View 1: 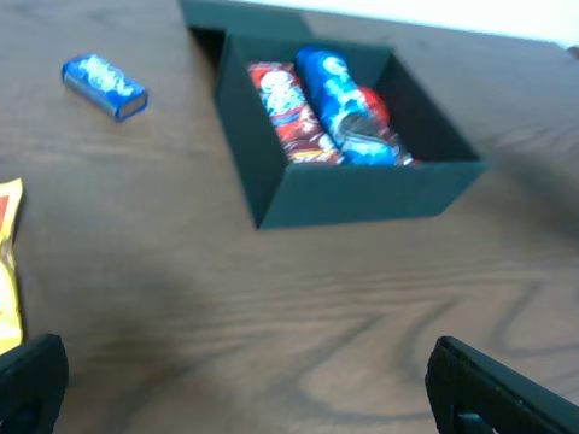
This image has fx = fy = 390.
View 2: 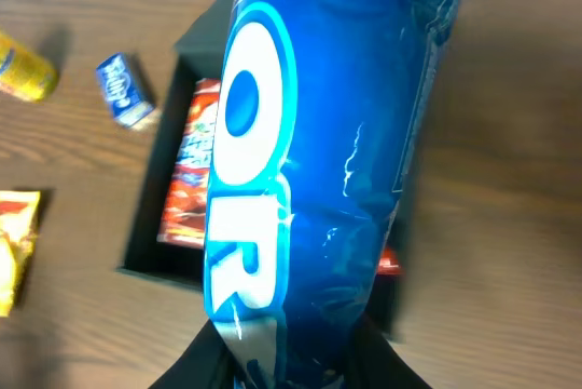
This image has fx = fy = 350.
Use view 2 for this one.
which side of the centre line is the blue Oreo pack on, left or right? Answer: Left.
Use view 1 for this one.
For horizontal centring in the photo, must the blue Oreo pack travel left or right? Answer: Right.
